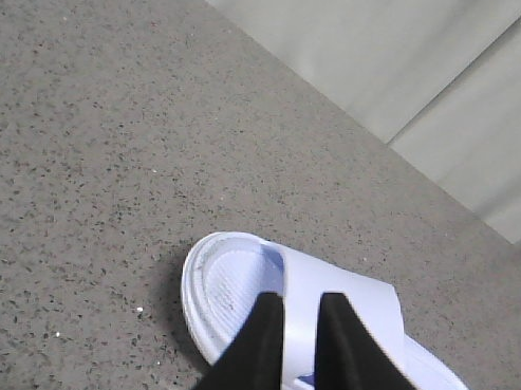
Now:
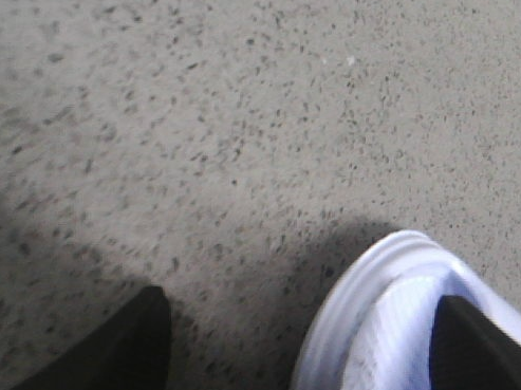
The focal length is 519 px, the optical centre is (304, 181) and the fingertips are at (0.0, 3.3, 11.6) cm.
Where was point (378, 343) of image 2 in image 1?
[227, 281]
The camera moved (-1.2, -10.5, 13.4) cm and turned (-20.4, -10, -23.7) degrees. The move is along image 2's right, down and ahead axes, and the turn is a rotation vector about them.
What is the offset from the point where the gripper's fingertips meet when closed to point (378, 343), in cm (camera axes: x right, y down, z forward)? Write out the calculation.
Same point in image 1: (227, 281)
Lens distortion: small
Corrected for the turn = (227, 281) rotated by (20.4, 10, 23.7) degrees = (321, 78)
Disparity in y = 78 - 343 = -265 px
Pixels from centre = 78 - 181 = -103 px
Depth = (focal length · move down - pixels from centre · move ahead) / disparity = (519 · (-10.5) - (-103) · 13.4) / (-265) = (-5449.5 - (-1380.2)) / (-265) = -4069.3 / (-265) = 15.4 cm
Right of the camera = (x - centre x) · depth / focal length = (378 - 304) · 15.4 / 519 = 2.2 cm
Down from the camera = (y - centre y) · depth / focal length = (343 - 181) · 15.4 / 519 = 4.8 cm
Offset = (right, down, depth) - fingertips = (2.2, 4.8, 15.4) - (0.0, 3.3, 11.6) = (2.2, 1.5, 3.8) cm
Would the fingertips close on that exact spot? no
